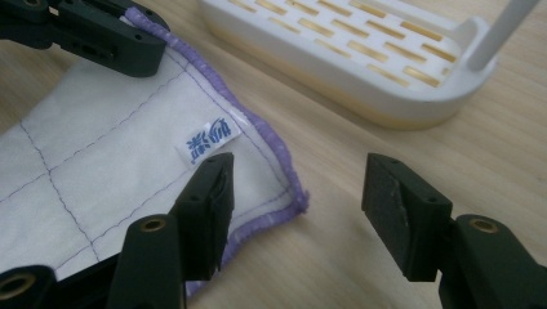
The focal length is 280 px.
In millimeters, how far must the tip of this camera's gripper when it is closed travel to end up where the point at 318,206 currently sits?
24

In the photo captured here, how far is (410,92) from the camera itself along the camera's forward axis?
11.5 centimetres

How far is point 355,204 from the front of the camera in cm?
12.5

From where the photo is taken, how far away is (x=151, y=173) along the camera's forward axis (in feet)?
0.44

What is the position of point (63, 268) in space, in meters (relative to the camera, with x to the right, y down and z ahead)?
(-0.093, 0.051, 0.123)

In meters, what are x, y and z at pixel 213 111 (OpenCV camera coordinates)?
(-0.027, -0.020, 0.130)

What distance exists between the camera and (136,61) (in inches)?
5.12

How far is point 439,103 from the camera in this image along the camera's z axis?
0.373 ft

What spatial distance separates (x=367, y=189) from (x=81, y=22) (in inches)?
5.16

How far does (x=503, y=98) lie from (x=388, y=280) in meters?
0.11

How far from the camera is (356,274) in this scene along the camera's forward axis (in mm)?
113

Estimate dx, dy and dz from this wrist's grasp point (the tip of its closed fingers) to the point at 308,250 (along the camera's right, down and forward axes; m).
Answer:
(0.006, 0.034, 0.006)

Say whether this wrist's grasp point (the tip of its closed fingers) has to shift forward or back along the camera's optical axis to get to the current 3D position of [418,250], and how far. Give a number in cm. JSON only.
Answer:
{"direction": "back", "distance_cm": 4.4}

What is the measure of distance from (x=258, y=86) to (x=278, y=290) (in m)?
0.10

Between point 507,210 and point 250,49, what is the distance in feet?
0.48

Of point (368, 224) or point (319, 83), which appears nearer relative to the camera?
point (368, 224)

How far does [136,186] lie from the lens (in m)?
0.14

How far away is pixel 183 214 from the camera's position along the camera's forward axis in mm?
66

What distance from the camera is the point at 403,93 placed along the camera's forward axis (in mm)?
116

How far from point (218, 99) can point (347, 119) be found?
65 millimetres

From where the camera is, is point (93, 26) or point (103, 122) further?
point (103, 122)

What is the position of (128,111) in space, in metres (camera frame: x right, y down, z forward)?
(-0.076, -0.023, 0.147)

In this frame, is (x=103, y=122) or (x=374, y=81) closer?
(x=374, y=81)

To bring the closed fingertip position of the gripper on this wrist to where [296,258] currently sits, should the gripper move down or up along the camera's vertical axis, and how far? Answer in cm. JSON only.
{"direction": "down", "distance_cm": 3.7}

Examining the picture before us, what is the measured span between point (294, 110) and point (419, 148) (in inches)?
2.50
